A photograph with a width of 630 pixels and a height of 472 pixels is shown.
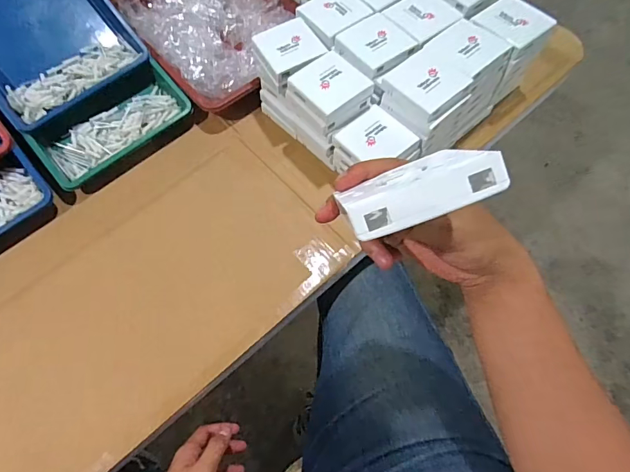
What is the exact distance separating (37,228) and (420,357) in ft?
1.875

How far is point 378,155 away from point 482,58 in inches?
7.58

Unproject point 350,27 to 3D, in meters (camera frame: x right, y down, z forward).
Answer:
(0.051, -0.309, 0.611)

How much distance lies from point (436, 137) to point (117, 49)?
1.759 feet

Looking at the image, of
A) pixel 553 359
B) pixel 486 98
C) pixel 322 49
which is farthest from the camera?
pixel 486 98

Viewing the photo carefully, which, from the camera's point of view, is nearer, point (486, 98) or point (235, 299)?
point (235, 299)

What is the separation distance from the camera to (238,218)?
0.625m

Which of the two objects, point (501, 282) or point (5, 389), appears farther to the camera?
point (5, 389)

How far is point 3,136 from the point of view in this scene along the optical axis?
23.09 inches

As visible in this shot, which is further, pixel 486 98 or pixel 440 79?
pixel 486 98

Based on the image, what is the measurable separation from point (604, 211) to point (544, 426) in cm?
151.2

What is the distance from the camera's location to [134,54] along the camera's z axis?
0.665 meters

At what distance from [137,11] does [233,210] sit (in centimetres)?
43.6

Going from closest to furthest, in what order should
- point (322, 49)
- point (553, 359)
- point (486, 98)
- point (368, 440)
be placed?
point (553, 359), point (368, 440), point (322, 49), point (486, 98)

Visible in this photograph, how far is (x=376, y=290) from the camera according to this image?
1.997 feet

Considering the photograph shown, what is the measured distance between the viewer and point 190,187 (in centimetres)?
64.3

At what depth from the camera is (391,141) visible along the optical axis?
57.9cm

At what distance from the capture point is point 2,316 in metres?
0.549

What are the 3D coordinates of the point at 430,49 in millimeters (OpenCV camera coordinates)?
(160, -263, 595)

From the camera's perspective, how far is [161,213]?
62.4 centimetres

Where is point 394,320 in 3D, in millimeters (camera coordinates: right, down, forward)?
(100, 108, 570)

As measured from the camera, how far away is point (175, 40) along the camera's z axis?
70.8 cm

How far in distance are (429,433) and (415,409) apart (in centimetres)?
2.7
